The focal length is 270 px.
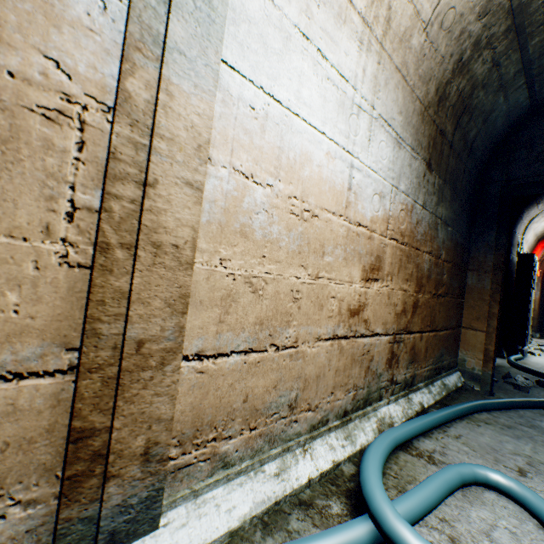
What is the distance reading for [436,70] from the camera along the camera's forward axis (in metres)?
1.93

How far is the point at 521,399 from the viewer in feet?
8.13

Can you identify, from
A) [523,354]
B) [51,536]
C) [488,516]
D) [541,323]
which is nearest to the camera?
[51,536]

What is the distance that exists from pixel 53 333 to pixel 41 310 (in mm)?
62

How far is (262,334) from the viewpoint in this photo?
1.09 metres

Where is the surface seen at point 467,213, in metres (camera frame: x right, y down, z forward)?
(2.11, -0.63, 2.94)

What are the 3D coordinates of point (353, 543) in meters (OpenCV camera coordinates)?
(0.27, 0.90, 0.90)

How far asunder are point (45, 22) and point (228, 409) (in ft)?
3.90

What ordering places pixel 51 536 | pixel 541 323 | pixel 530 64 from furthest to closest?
pixel 541 323 → pixel 530 64 → pixel 51 536

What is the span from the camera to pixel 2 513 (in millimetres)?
612

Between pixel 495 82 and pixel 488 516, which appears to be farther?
pixel 495 82

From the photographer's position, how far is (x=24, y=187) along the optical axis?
602 mm

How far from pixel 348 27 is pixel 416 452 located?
2311 mm

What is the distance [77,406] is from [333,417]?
1.24 meters

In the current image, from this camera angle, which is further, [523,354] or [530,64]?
[523,354]

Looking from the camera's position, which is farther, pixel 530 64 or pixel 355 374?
pixel 530 64

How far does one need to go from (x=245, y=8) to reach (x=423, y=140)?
1.64 m

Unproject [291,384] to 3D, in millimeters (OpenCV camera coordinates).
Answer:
(91, 511, 1234)

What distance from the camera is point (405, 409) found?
1981mm

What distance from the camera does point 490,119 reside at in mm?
2656

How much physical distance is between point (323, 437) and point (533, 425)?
2022 mm

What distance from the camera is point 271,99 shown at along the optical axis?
1.05 m

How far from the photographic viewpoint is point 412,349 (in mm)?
2166
